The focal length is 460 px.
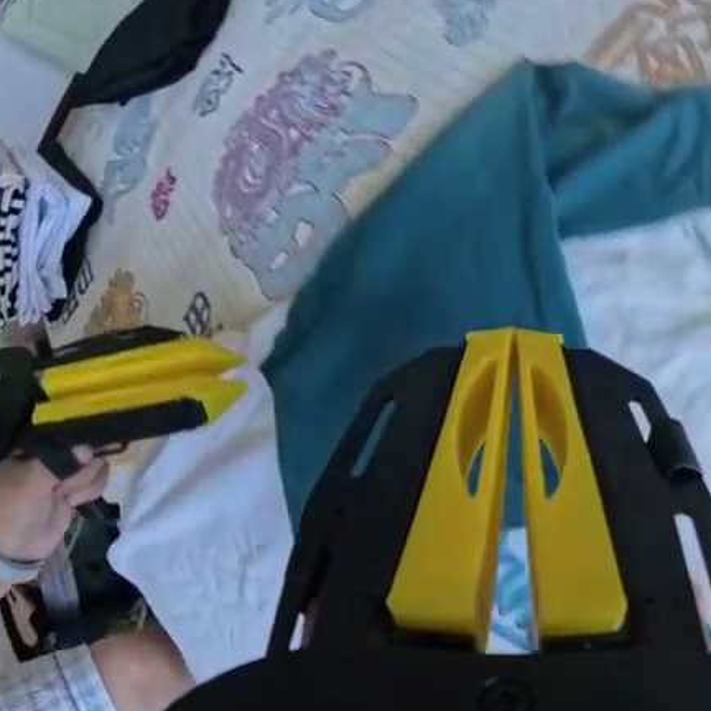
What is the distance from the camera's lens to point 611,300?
0.581ft

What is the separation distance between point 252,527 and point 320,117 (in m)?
0.275

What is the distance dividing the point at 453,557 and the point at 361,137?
26.6 centimetres

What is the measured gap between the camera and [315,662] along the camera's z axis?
0.174 ft

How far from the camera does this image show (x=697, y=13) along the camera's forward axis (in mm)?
153

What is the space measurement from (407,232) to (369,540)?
18.7cm

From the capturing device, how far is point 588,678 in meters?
0.042

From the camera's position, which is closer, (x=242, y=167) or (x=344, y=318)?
(x=344, y=318)

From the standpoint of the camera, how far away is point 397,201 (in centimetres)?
23.8

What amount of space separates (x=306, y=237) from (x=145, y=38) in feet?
1.270

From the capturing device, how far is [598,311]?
0.592 feet

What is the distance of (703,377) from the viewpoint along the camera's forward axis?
0.493 ft

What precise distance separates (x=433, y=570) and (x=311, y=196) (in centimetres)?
26.7

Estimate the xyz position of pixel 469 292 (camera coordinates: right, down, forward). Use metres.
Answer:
(0.053, -0.030, 0.212)

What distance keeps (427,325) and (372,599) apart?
17.2 centimetres

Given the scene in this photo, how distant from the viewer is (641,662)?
1.60 inches

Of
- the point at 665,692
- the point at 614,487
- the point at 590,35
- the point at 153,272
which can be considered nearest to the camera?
the point at 665,692

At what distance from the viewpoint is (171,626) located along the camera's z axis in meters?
0.385

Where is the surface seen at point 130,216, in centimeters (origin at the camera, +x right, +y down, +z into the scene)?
(-24.0, -13.7, 46.1)

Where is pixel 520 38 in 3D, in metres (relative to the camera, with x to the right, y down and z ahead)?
(0.080, -0.181, 0.215)

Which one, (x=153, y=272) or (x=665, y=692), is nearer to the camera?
(x=665, y=692)

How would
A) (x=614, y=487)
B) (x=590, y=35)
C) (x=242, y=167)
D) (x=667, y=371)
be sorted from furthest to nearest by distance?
(x=242, y=167)
(x=590, y=35)
(x=667, y=371)
(x=614, y=487)

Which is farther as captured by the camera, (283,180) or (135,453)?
(135,453)
